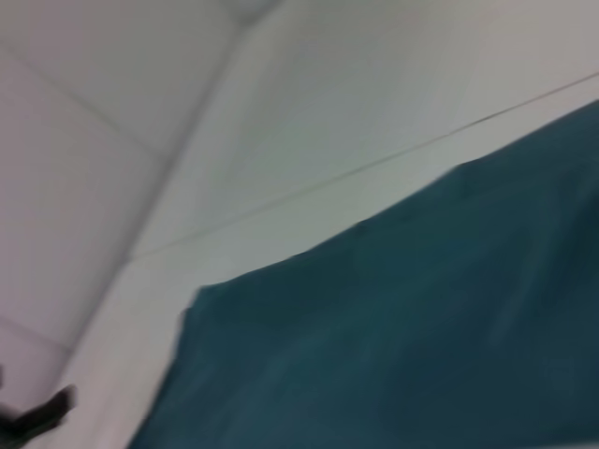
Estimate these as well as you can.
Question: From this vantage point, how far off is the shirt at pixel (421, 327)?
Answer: ~15.5 in.

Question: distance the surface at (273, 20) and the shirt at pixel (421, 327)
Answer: ~40.4 in.

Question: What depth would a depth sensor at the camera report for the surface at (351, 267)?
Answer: ~19.6 in.

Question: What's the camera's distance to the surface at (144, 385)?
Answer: ~27.1 in.

